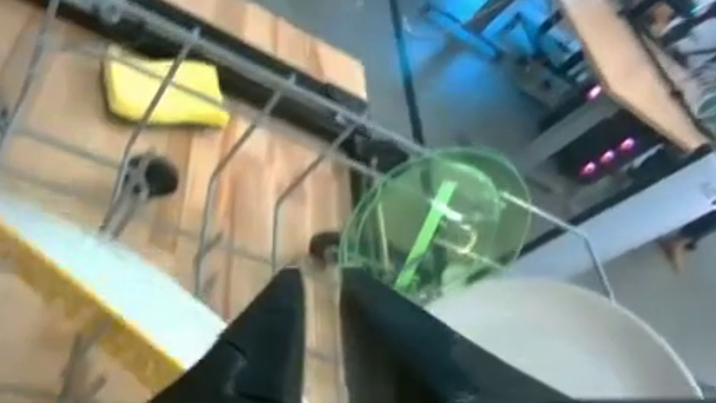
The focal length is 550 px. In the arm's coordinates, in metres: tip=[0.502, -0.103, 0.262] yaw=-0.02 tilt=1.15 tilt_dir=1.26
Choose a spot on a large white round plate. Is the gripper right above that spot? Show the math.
Large white round plate: pixel (544, 323)
Spot straight below the gripper: below the picture
Gap right in the picture ≈ 0.252 m
Gap up in the picture ≈ 0.110 m
Picture right, in the arm's axes = (cos(yaw), sin(yaw)) = (cos(-0.02), sin(-0.02)) = (1.000, -0.020)
Picture up, in the arm's axes = (-sin(yaw), cos(yaw)) = (0.020, 1.000)
Move = gap right × picture right + gap up × picture up = 0.252 × (1.000, -0.020) + 0.110 × (0.020, 1.000) = (0.254, 0.105) m
Target = tip + move = (0.502, -0.103) + (0.254, 0.105) = (0.756, 0.002) m
Length of the move = √(0.254² + 0.105²) = 0.275 m
Lined up (within 0.02 m)? 0.275 ≥ 0.02, so no
